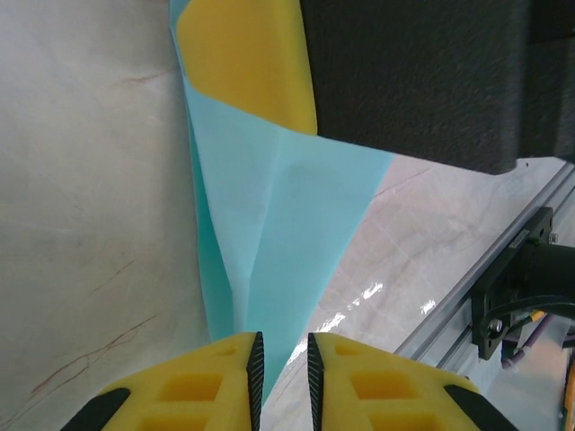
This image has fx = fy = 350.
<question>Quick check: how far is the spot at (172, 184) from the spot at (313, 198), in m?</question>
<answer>0.058</answer>
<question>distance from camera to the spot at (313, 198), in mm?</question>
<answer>138</answer>
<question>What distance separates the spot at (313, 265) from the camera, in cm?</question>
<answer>14.4</answer>
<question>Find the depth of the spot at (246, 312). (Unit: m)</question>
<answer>0.125</answer>
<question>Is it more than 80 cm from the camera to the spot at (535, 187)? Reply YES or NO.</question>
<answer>NO.</answer>
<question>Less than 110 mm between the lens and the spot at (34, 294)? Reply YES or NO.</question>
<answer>YES.</answer>
